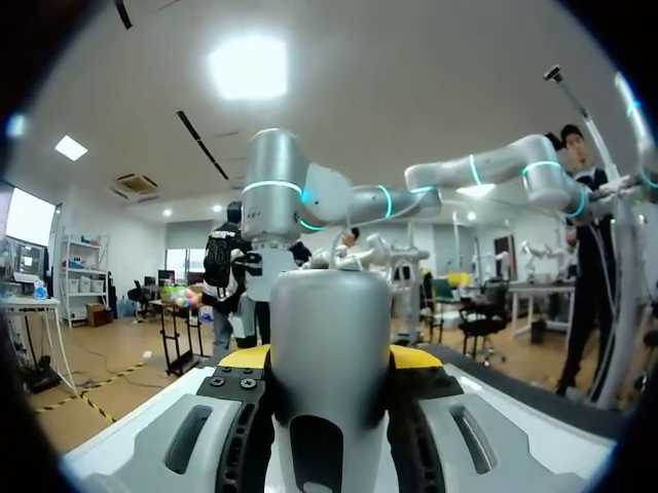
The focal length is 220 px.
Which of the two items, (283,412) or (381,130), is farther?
(381,130)

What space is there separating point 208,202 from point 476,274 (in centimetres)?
606.6

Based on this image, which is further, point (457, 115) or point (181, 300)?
point (457, 115)

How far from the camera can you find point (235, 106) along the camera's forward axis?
1667 millimetres

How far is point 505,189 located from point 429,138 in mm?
2579

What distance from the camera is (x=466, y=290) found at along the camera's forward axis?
3.82 metres

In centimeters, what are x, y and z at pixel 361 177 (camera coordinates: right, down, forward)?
(45.4, -127.6, 345.6)

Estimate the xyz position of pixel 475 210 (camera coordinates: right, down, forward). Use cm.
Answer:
(341.6, -105.7, 439.6)

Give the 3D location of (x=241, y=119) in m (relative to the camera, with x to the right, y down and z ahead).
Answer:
(-1.011, -1.460, 1.884)

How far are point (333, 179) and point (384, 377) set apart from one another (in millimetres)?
361

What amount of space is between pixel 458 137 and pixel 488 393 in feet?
9.40

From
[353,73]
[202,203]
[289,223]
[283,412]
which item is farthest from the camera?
[202,203]

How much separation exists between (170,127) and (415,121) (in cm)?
283.8

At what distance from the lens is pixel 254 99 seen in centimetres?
162.3

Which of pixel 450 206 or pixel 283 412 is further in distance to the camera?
pixel 450 206

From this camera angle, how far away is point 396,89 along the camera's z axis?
1569 millimetres

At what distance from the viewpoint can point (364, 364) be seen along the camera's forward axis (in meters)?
0.07

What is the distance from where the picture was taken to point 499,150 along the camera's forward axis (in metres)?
0.41

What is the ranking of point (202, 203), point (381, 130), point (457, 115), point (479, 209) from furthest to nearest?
point (479, 209) → point (202, 203) → point (381, 130) → point (457, 115)

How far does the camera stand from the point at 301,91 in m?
1.62

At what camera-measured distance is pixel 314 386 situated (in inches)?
2.69

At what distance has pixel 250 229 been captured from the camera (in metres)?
0.29

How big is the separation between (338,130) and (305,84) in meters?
0.81
